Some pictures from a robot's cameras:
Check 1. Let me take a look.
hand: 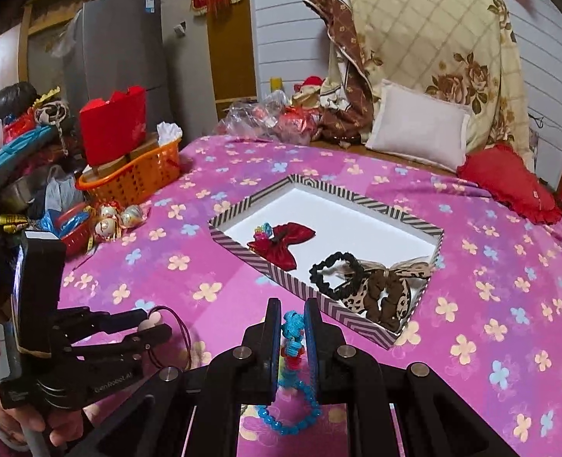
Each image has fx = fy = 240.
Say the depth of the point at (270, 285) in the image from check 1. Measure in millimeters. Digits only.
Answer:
315
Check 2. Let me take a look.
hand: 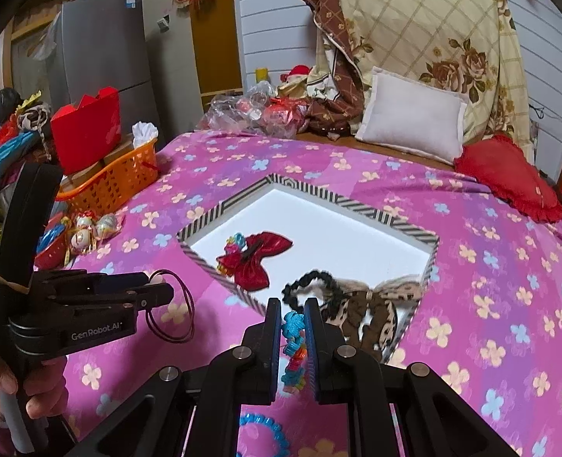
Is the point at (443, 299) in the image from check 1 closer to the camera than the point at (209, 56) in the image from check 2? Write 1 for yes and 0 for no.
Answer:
1
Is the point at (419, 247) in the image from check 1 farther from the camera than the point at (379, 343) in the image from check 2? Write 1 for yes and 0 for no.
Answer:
1
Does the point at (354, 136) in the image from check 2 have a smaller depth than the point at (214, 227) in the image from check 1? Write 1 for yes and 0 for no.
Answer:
0
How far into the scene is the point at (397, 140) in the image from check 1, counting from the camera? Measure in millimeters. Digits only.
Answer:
791
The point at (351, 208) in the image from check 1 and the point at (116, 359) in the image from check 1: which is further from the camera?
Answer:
point at (351, 208) in the image from check 1
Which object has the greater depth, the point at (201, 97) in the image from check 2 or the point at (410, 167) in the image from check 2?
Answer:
point at (201, 97) in the image from check 2
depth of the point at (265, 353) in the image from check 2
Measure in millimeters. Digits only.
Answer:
77
